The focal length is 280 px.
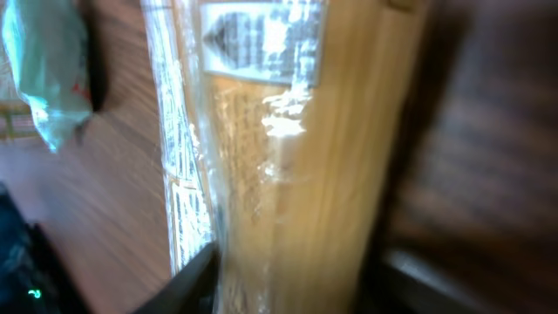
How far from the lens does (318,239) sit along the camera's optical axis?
0.066m

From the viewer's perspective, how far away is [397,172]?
0.075 metres

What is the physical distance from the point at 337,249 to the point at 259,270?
20mm

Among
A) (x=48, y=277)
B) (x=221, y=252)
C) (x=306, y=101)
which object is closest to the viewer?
(x=306, y=101)

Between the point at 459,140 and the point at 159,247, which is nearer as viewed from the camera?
the point at 459,140

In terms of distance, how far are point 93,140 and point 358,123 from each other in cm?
20.5

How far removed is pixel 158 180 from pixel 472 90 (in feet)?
0.480

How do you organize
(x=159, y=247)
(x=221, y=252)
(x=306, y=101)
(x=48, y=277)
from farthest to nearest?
(x=48, y=277)
(x=159, y=247)
(x=221, y=252)
(x=306, y=101)

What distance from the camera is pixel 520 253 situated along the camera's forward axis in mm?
62

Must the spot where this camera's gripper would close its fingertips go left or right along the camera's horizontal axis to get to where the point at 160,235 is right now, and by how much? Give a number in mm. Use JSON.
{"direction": "left", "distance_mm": 69}

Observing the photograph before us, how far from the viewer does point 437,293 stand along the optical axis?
0.076 metres

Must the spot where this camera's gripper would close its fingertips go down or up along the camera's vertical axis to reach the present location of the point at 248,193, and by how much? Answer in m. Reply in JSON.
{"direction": "up", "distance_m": 0.026}

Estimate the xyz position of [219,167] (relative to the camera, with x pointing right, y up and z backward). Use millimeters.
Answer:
(-15, -3, -75)

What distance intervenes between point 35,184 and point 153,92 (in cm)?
33.7

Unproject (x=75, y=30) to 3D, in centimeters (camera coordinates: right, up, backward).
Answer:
(-11.6, 7.3, -16.2)

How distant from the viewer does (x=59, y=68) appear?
0.157m

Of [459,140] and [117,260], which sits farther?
[117,260]

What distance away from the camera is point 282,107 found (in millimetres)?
60

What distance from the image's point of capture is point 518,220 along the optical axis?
61 mm

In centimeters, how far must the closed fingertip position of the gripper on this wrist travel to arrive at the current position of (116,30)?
14.0

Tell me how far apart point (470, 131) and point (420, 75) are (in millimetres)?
17

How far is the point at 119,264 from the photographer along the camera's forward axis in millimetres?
228

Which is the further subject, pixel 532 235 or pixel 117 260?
pixel 117 260

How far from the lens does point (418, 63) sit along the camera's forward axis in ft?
0.216

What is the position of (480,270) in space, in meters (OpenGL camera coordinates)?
(0.050, -0.028, -0.068)

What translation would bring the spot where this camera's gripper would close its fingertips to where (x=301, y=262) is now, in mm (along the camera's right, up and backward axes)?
(6, 9, 28)

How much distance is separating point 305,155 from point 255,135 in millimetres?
12
